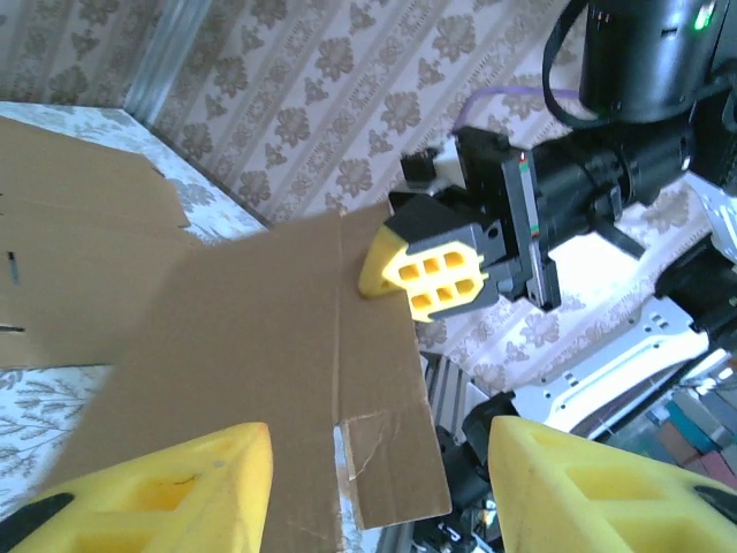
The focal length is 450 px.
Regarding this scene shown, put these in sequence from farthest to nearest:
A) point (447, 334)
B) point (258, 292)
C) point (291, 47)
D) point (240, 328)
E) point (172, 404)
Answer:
point (447, 334)
point (291, 47)
point (258, 292)
point (240, 328)
point (172, 404)

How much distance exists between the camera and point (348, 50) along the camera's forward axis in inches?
28.32

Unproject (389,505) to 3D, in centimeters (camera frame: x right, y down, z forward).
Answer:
(0.6, 8.4, 16.4)

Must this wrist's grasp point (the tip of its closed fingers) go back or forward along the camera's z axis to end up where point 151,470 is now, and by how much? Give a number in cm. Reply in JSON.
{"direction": "back", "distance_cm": 2.2}

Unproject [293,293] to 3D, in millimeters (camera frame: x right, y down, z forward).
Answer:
(-47, 9, 266)

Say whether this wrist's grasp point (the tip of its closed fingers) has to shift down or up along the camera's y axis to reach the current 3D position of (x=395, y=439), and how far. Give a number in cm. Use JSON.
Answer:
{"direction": "down", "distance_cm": 2.7}

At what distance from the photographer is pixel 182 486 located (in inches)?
2.80

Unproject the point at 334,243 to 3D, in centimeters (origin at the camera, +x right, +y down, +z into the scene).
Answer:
(-2.6, -2.3, 30.2)

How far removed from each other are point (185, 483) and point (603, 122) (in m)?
0.257

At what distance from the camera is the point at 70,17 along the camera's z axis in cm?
61.7

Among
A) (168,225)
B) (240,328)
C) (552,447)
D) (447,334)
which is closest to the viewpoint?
(552,447)

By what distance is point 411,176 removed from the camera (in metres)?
0.312

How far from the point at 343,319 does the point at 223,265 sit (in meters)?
0.134

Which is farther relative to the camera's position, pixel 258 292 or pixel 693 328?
pixel 693 328

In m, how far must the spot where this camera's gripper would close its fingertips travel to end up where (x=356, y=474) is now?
0.087

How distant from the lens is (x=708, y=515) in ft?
0.185

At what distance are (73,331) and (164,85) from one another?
586 mm

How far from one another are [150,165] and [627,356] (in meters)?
0.696

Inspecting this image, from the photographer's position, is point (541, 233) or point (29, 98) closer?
point (541, 233)

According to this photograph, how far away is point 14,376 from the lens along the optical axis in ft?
1.131

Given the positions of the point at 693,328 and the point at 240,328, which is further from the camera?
the point at 693,328

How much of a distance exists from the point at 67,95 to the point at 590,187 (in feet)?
2.582

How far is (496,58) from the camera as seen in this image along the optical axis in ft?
2.179

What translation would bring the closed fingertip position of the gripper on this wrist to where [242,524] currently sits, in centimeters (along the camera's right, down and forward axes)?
(-2.4, 0.8, -1.7)

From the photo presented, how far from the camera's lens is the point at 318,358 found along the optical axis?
0.695 ft

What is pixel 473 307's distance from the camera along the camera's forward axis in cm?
23.9

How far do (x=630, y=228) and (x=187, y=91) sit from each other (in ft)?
2.615
